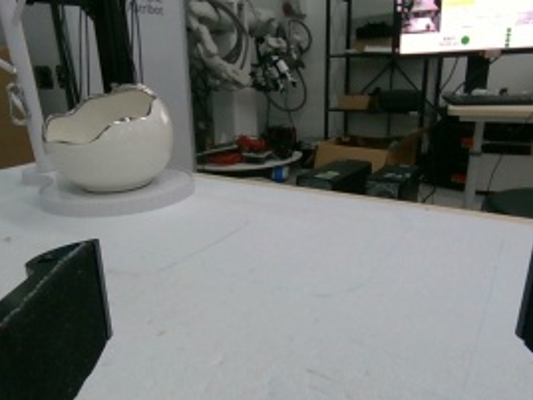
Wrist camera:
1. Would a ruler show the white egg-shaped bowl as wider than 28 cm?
no
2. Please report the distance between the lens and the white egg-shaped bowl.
Approximately 40 cm.
